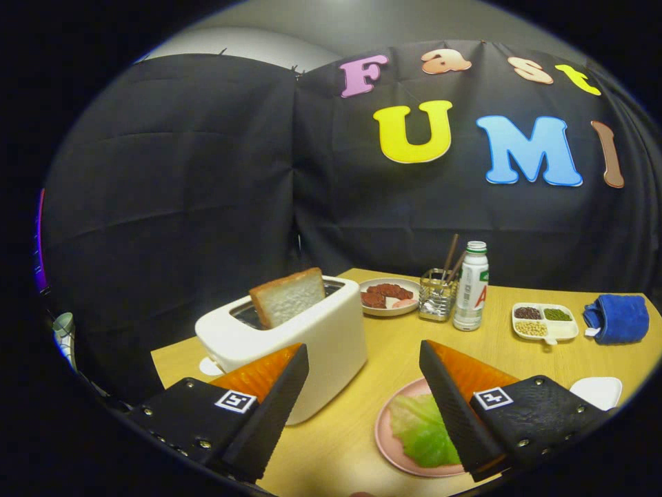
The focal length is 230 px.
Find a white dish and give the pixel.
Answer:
(598, 391)

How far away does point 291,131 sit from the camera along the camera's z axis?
3.289 feet

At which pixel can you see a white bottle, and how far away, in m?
[472, 287], 0.355 m

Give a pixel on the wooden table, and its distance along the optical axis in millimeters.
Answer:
(394, 345), 383 millimeters

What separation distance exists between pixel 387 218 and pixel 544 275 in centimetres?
64.0

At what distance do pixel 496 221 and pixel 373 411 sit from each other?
70.3 centimetres

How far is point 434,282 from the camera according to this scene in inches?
17.82

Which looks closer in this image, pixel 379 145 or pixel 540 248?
pixel 540 248

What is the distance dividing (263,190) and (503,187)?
3.107 ft

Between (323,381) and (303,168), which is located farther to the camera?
(303,168)

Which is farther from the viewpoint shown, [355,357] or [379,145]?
[379,145]

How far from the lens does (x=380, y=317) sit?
0.50 m

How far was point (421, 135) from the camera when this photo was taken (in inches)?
27.34

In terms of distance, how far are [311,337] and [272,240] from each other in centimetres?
86.5

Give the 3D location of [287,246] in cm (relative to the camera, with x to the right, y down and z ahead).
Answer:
(-21.8, -1.5, 110.7)

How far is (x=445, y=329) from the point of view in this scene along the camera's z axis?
1.323ft

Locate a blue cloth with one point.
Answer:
[618, 319]

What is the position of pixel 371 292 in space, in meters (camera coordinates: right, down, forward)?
(0.113, 0.144, 0.626)

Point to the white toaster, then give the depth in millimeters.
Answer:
(305, 338), 205 millimeters

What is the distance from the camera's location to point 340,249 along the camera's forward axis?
3.327 feet

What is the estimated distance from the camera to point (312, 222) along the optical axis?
3.554 feet

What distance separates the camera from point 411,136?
720 mm

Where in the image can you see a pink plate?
(383, 434)
